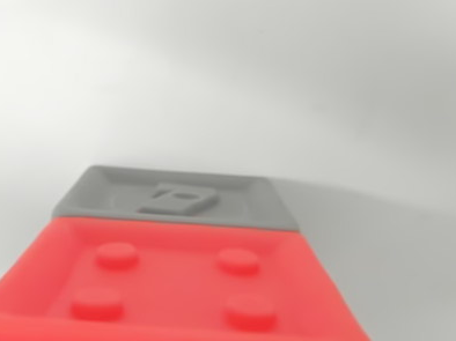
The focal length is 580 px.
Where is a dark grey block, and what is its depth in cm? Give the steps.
Position in the image: (123, 193)
Edges: (70, 191), (283, 203)
Size in the image = sqrt((283 - 70)^2 + (203 - 191)^2) = 213 px
Physical size ≈ 6.0 cm
Distance from the camera = focal length * physical size / size in the image = 580 * 6.0 / 213 = 16.3 cm
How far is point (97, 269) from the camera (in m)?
0.100
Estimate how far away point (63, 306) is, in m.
0.085
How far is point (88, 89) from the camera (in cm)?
17.2
